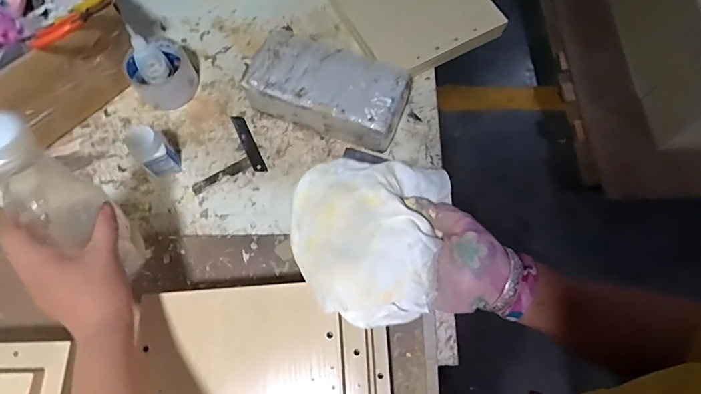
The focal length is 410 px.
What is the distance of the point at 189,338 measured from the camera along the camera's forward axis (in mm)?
396

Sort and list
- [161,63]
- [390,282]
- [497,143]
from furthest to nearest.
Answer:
1. [497,143]
2. [161,63]
3. [390,282]

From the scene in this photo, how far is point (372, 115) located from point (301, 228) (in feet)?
0.674

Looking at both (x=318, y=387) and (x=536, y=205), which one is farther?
(x=536, y=205)

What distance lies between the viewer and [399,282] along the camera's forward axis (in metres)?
0.340

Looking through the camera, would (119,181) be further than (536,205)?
No

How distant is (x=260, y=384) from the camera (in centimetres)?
38.4

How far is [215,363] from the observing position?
389mm

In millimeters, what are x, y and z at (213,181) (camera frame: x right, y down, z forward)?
(-186, -20, 556)

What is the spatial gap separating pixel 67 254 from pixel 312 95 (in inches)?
12.40

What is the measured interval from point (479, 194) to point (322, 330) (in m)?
1.579

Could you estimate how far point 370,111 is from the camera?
510 millimetres

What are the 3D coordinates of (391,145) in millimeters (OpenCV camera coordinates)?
(57, -72, 568)

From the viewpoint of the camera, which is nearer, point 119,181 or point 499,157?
point 119,181

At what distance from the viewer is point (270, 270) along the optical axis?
0.496 meters

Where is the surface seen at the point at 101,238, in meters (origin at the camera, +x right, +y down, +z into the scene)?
(-0.225, 0.038, 0.370)

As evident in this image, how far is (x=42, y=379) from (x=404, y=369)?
1.167 feet

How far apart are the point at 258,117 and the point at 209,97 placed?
8.3 centimetres

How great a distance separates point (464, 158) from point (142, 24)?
1.430 meters

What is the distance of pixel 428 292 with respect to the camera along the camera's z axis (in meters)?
0.349

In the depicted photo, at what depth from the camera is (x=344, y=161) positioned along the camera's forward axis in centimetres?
38.2

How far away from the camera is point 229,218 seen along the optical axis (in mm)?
537

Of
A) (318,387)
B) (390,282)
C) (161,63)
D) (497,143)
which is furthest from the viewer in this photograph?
(497,143)
